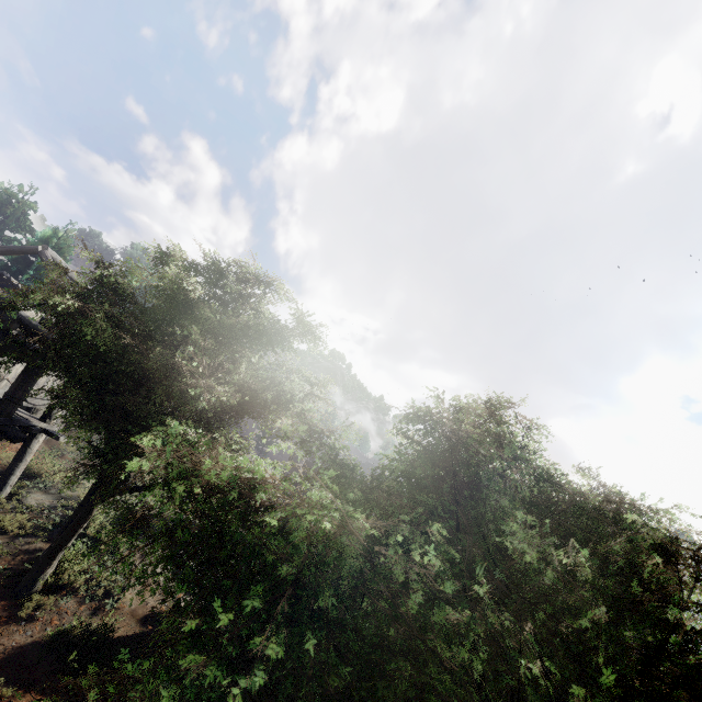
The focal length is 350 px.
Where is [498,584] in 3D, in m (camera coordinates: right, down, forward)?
(1.50, 2.37, 3.57)

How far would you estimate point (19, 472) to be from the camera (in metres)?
11.4

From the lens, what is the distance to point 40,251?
56.5 feet

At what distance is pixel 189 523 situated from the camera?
395cm

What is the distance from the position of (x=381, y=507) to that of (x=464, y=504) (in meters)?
1.08

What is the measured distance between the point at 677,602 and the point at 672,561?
0.49 metres

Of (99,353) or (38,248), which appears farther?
(38,248)

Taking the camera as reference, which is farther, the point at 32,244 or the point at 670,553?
the point at 32,244

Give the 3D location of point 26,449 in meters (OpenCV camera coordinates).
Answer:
(-10.63, 3.22, 11.52)

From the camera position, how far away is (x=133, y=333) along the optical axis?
895cm

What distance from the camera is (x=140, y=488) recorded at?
8.63 meters

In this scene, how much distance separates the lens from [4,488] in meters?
11.2

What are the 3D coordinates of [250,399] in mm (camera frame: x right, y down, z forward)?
(-2875, 1398, 10055)

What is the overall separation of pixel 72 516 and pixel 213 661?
1027cm

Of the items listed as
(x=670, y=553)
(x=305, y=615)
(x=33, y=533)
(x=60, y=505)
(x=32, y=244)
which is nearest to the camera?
(x=305, y=615)

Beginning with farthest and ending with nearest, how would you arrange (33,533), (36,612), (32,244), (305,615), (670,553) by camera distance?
(32,244) → (33,533) → (36,612) → (670,553) → (305,615)

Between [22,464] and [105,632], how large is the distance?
7.03 metres

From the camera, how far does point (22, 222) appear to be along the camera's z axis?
101 feet

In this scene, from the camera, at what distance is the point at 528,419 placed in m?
8.02

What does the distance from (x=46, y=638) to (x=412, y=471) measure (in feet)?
30.3

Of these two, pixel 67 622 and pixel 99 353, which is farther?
pixel 67 622

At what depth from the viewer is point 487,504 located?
3.90 metres

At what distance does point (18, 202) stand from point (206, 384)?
37.5 m
